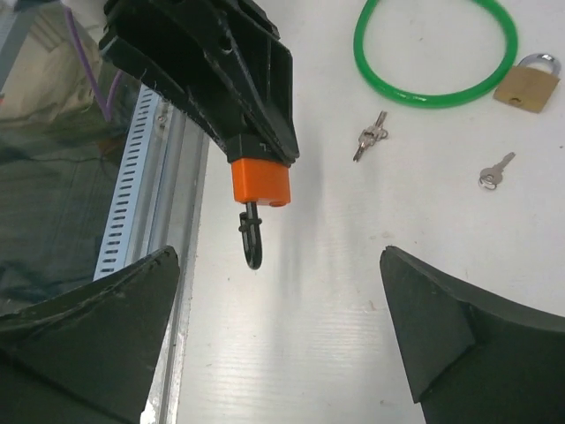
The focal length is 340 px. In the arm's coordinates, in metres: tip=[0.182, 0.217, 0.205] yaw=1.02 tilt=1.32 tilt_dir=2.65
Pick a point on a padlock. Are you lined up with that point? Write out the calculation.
Padlock: pixel (526, 87)
Where the gripper would land if lowered straight down: (329, 317)
Offset right in the picture ≈ 0.217 m
Offset up in the picture ≈ 0.220 m
Picture right, in the arm's axes = (cos(yaw), sin(yaw)) = (cos(1.02), sin(1.02)) = (0.523, 0.852)
Picture up, in the arm's axes = (-sin(yaw), cos(yaw)) = (-0.852, 0.523)
Move = offset right × picture right + offset up × picture up = 0.217 × (0.523, 0.852) + 0.220 × (-0.852, 0.523) = (-0.074, 0.300) m
Goal = tip + move = (0.182, 0.217) + (-0.074, 0.300) = (0.108, 0.517) m
Distance to move = √((-0.074)² + 0.300²) = 0.309 m
Lined up (within 0.02 m)? 0.309 ≥ 0.02, so no
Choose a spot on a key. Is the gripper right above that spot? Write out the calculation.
Key: pixel (491, 176)
Where the gripper would land if lowered straight down: (329, 317)
Offset right in the picture ≈ 0.166 m
Offset up in the picture ≈ 0.130 m
Picture right, in the arm's axes = (cos(yaw), sin(yaw)) = (cos(1.02), sin(1.02)) = (0.523, 0.852)
Picture up, in the arm's axes = (-sin(yaw), cos(yaw)) = (-0.852, 0.523)
Move = offset right × picture right + offset up × picture up = 0.166 × (0.523, 0.852) + 0.130 × (-0.852, 0.523) = (-0.024, 0.209) m
Goal = tip + move = (0.182, 0.217) + (-0.024, 0.209) = (0.158, 0.426) m
Distance to move = √((-0.024)² + 0.209²) = 0.210 m
Lined up (within 0.02 m)? 0.210 ≥ 0.02, so no
